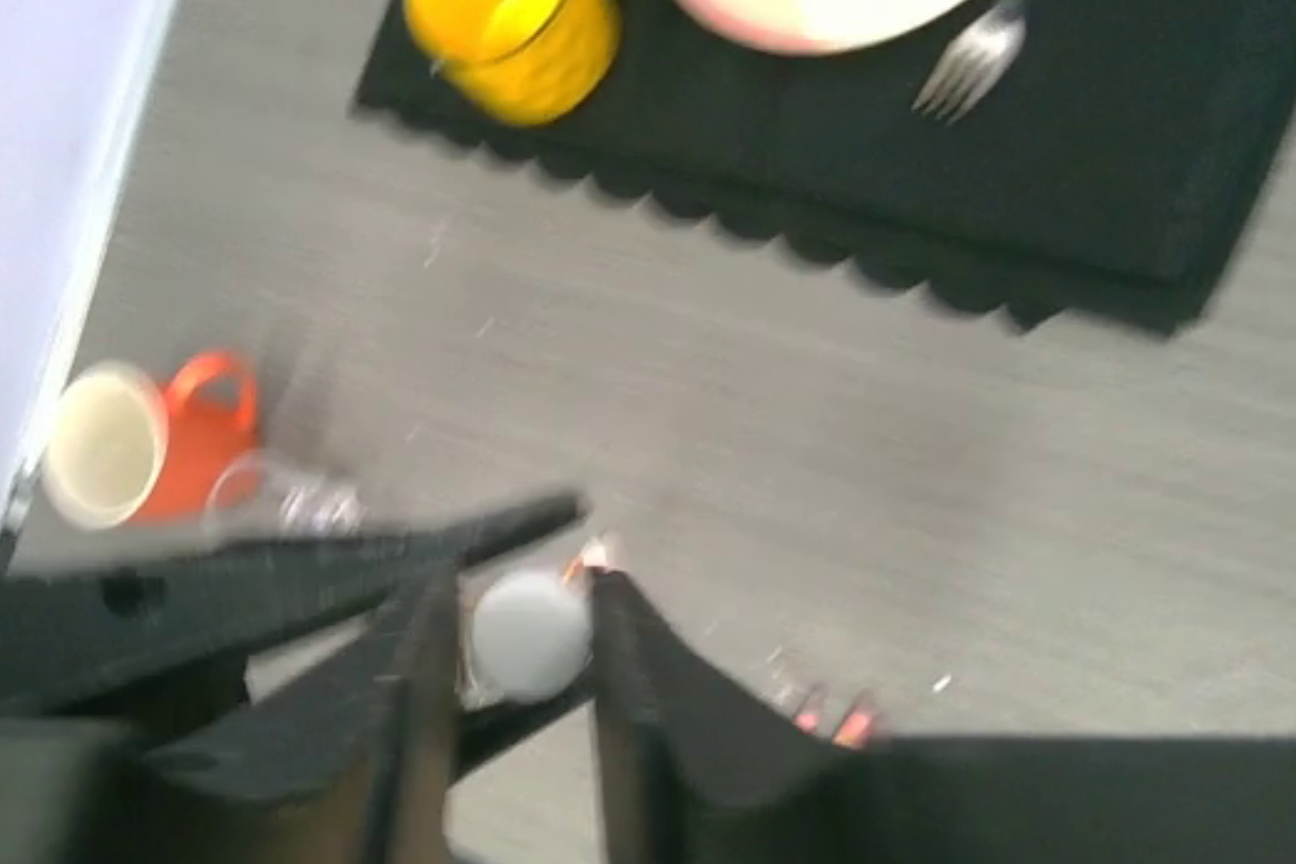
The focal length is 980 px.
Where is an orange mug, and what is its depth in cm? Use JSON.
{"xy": [140, 453], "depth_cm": 55.0}
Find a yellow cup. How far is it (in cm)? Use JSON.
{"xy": [510, 3], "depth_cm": 53.4}
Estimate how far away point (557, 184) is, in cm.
54.5
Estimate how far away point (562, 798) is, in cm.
52.8
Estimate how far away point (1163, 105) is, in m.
0.439
